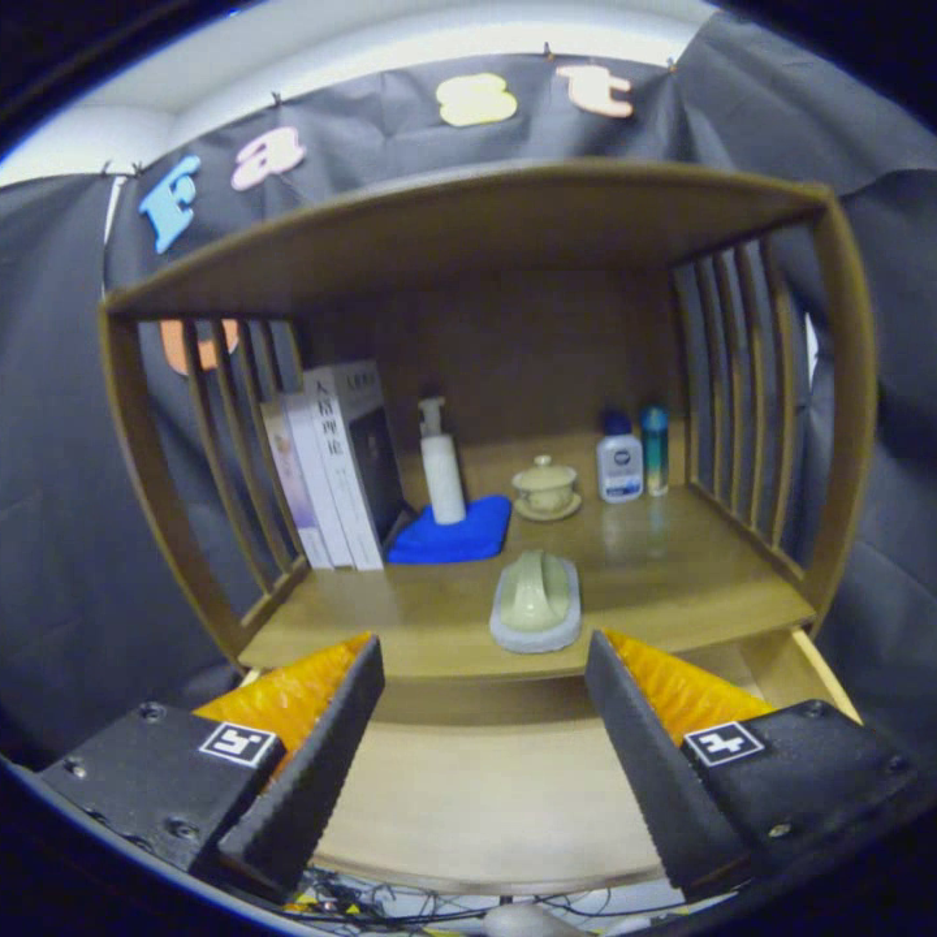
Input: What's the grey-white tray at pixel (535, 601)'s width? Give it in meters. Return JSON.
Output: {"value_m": 0.072}
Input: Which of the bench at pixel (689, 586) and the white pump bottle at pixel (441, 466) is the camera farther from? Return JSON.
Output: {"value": "white pump bottle"}
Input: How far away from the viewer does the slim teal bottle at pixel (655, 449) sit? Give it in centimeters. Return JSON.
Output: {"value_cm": 54.8}
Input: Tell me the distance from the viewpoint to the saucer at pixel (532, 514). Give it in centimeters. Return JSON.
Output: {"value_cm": 54.8}
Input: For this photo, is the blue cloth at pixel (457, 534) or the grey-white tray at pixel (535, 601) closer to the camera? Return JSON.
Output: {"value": "grey-white tray"}
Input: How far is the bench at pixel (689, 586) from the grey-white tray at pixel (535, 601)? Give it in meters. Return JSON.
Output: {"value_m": 0.158}
